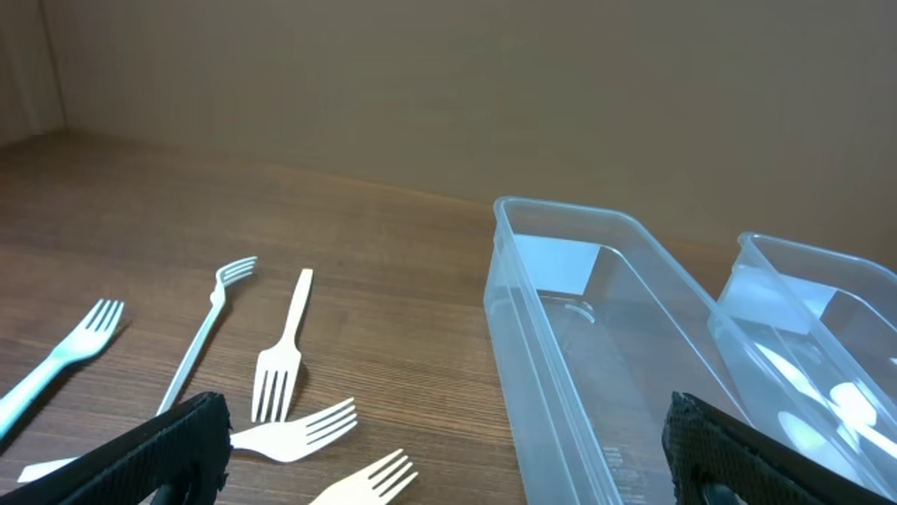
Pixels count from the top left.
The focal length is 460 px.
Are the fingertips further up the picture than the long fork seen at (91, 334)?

no

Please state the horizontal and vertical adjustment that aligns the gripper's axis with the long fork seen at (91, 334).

246mm to the left; 114mm down

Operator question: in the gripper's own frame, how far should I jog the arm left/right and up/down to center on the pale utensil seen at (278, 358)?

119mm to the left; 133mm down

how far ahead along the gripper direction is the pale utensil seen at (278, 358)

181mm

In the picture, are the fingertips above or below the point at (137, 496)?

above

